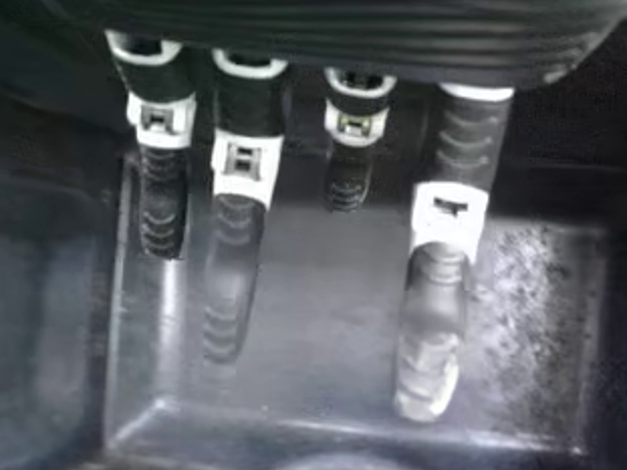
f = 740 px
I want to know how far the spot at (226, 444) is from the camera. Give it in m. ~0.424 meters
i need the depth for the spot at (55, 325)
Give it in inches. ~14.7 inches
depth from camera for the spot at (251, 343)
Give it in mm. ~449 millimeters
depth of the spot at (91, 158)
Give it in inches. ~15.3 inches
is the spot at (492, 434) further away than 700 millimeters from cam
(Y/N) N
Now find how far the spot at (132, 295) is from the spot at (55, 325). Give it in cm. ~8.1 centimeters
